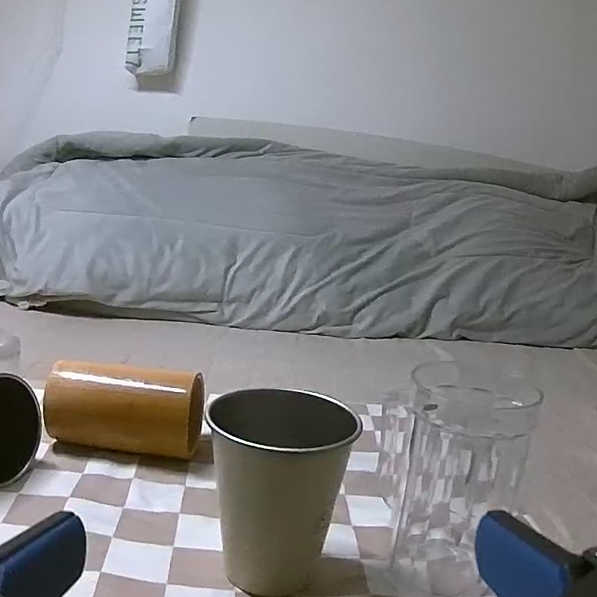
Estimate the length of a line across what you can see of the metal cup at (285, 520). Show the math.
Real span ≈ 12.2 cm
Endpoints: (285, 390), (285, 596)
Apparent span = 596 - 390 = 206 px
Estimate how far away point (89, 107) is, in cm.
139.5
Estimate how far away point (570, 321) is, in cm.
117.8
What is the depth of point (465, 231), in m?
1.27
